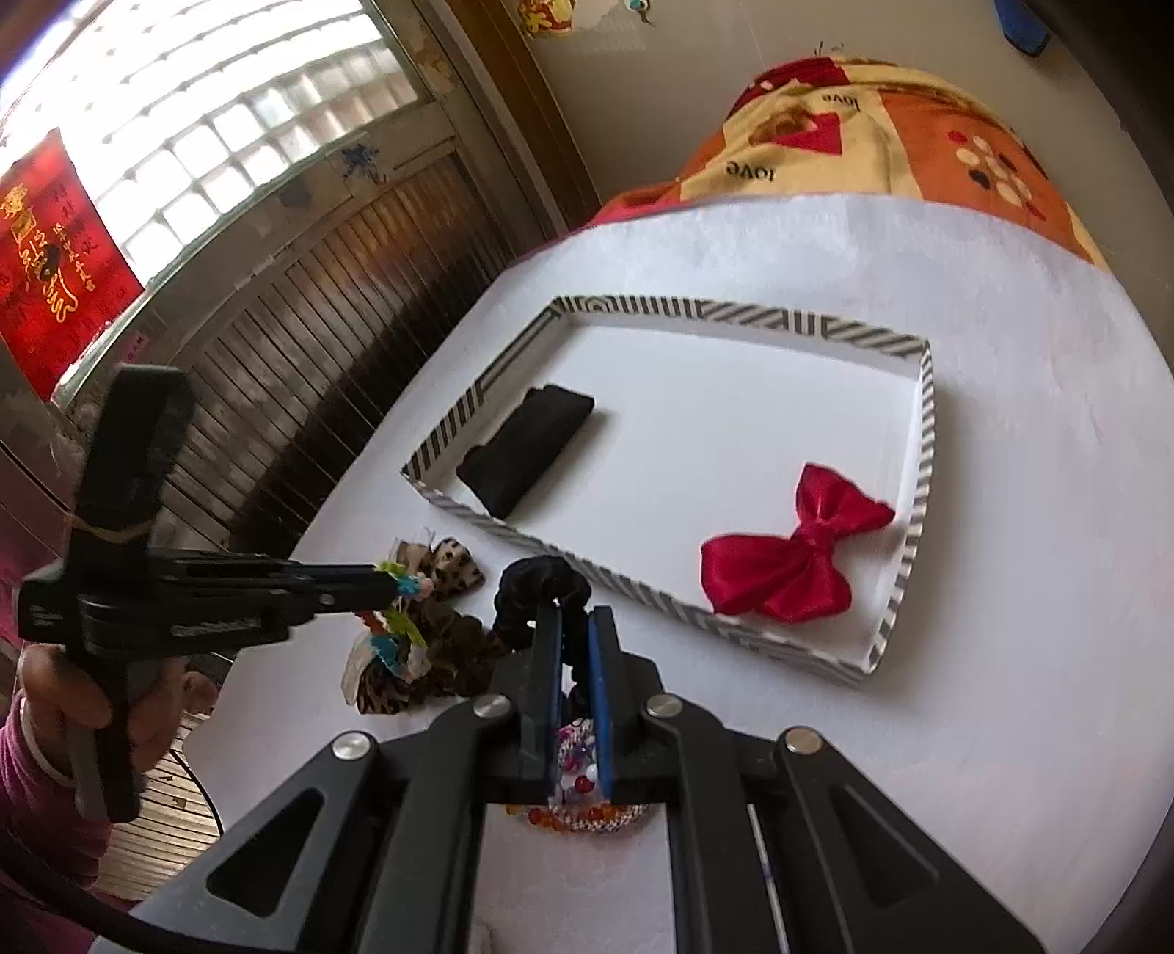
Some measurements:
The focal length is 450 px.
What horizontal direction, left or right, takes the black pouch to the red bow in this picture?
right

Which is true of the red bow compared with the black pouch: it is farther from the camera, or it is closer to the camera?
closer

Is the black pouch narrow enough to be grasped by fingers that can open only to 20 mm? Yes or no?
no

